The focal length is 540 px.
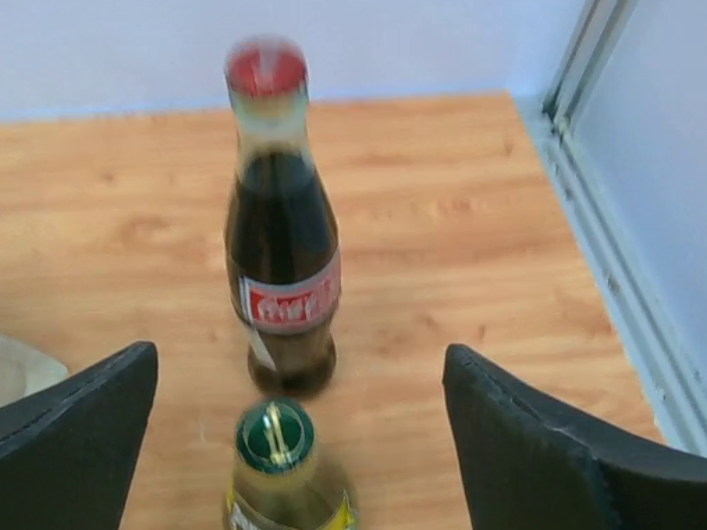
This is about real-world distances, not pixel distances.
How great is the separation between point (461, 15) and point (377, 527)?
0.437m

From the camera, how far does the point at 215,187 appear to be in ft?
1.562

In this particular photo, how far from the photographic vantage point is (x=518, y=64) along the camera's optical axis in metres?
0.559

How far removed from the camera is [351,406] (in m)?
0.366

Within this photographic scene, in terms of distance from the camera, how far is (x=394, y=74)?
1.796 ft

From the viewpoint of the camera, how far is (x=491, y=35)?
52.9 cm

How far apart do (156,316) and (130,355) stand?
284 mm

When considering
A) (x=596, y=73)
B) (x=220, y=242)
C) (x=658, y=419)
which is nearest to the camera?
(x=658, y=419)

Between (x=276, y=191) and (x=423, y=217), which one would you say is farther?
(x=423, y=217)

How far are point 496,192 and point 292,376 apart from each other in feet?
0.859

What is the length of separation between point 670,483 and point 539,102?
595 mm

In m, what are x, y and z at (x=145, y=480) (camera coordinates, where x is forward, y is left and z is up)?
(0.328, 0.131, -0.136)

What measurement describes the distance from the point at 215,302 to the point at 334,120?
23.0 centimetres

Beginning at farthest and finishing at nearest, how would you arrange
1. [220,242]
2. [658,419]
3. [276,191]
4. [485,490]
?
1. [220,242]
2. [658,419]
3. [276,191]
4. [485,490]

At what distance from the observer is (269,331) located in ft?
0.907

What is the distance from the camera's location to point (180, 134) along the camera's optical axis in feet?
1.684

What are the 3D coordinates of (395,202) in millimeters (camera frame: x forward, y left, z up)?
(477, -36, 54)

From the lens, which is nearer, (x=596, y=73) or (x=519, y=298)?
(x=519, y=298)

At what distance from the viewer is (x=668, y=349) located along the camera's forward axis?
0.447 metres

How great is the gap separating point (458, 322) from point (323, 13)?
0.295 metres

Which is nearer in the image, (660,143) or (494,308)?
(494,308)

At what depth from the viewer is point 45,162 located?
0.483 m

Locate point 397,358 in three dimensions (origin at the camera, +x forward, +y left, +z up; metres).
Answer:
(0.390, -0.031, -0.067)
